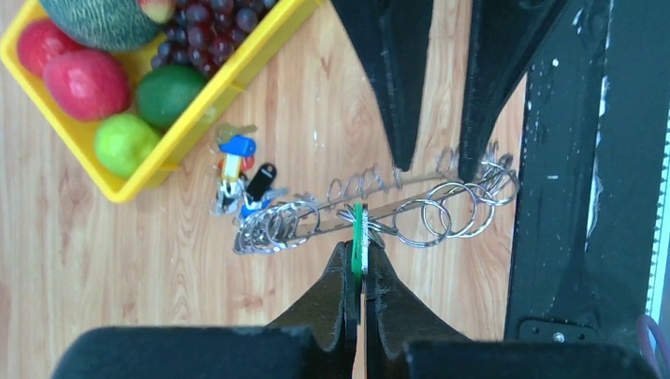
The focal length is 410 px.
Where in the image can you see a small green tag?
(357, 238)

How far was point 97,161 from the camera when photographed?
474mm

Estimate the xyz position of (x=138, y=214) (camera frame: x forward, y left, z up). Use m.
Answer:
(0.530, 0.249, -0.033)

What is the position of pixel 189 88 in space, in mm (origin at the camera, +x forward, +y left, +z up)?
(434, 150, 104)

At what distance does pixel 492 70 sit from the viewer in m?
0.117

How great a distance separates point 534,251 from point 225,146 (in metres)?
0.350

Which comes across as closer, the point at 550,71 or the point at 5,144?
the point at 550,71

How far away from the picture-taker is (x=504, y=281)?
0.387 m

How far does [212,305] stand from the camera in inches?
19.63

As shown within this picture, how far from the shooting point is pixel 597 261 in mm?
354

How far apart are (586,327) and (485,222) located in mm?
135

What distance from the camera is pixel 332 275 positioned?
11.0cm

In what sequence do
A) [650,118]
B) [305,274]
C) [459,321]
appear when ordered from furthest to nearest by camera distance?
[305,274] → [459,321] → [650,118]

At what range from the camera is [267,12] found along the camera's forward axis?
410mm

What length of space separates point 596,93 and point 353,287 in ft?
1.180

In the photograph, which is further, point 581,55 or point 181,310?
point 181,310

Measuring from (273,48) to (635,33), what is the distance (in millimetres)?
346

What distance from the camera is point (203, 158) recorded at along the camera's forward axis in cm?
49.4
